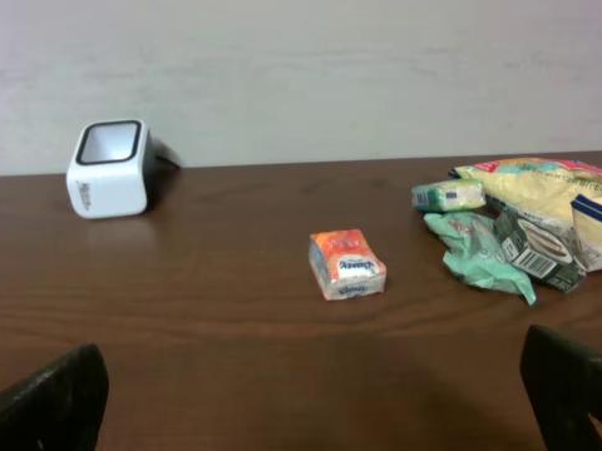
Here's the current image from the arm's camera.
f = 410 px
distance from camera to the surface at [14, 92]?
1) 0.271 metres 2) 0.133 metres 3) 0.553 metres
3) 0.553 metres
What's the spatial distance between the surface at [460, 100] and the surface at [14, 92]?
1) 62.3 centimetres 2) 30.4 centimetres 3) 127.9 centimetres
1) 62.3 centimetres
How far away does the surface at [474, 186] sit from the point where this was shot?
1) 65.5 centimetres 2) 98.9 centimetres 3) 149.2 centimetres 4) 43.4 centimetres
4) 43.4 centimetres
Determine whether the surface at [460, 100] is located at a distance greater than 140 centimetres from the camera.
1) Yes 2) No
2) No
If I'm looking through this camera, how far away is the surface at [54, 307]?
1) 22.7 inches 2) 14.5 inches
2) 14.5 inches
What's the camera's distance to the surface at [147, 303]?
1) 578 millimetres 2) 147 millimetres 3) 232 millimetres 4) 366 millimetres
4) 366 millimetres
